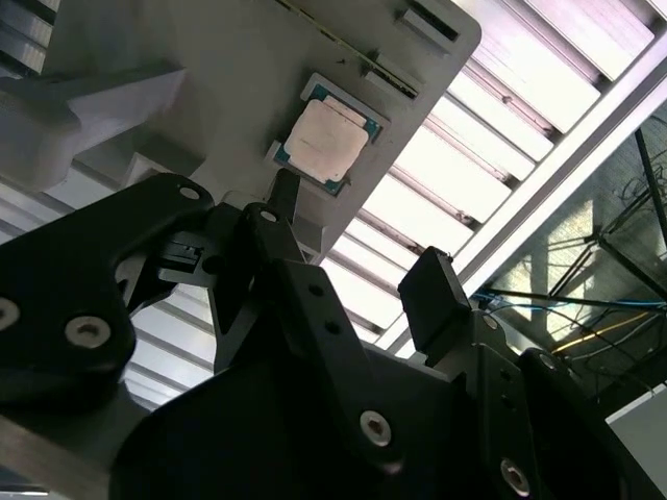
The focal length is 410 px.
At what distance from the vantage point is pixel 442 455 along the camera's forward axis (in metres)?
0.073

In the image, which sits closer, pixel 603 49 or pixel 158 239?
pixel 158 239

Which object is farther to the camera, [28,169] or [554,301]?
[554,301]

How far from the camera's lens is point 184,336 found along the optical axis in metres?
0.358

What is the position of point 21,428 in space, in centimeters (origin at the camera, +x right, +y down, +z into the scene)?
(-4.2, 2.4, 5.5)

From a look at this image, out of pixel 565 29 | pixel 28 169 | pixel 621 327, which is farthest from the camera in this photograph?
pixel 621 327

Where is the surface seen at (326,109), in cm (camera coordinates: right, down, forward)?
(-0.3, -8.2, 24.8)

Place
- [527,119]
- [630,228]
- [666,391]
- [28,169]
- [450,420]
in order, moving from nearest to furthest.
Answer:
[450,420] < [28,169] < [527,119] < [666,391] < [630,228]

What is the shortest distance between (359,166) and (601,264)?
1.272 metres

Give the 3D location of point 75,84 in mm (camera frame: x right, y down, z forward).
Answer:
(-100, -64, 160)

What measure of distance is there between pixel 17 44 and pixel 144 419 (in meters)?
0.293

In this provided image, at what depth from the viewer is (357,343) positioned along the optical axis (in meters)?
0.081

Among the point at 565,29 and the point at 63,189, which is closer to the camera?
the point at 565,29

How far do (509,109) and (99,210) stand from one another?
10.22 inches

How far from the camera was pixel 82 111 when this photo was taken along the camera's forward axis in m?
0.155

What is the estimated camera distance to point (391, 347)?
0.365m

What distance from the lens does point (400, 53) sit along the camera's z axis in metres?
0.246

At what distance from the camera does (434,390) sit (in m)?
0.089

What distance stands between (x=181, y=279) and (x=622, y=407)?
1.370 metres

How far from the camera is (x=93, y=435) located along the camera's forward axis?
0.058 m

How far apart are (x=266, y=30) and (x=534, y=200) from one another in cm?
21.4

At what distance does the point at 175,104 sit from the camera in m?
0.261

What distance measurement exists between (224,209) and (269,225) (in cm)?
1.6
